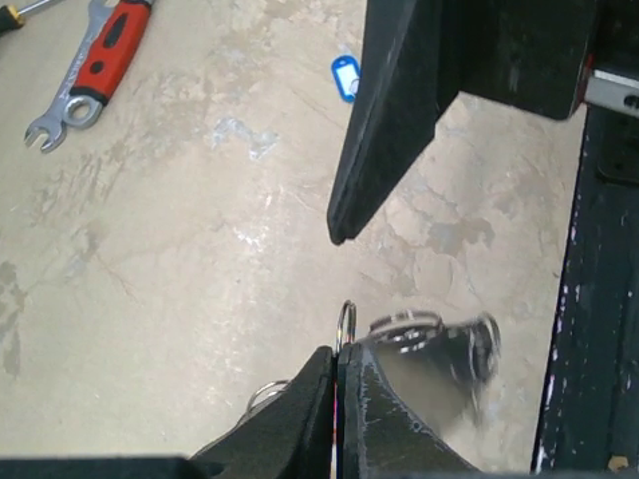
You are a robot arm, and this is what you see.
Input: Find the distance between the surface at (198, 376) and the camera.
A: 0.702 metres
B: 0.239 metres
C: 1.204 metres
D: 0.409 metres
Output: D: 0.409 metres
Input: Find the distance between the surface at (26, 291) and the camera.
A: 0.943 metres
B: 1.925 metres
C: 0.462 metres
Output: C: 0.462 metres
Input: Find the distance between the surface at (205, 47) and the camera.
A: 0.252 metres
B: 0.119 metres
C: 0.530 metres
D: 1.115 metres
Output: C: 0.530 metres
Input: Find the distance between the surface at (382, 230) and the camera.
A: 0.200 metres
B: 0.429 metres
Output: B: 0.429 metres
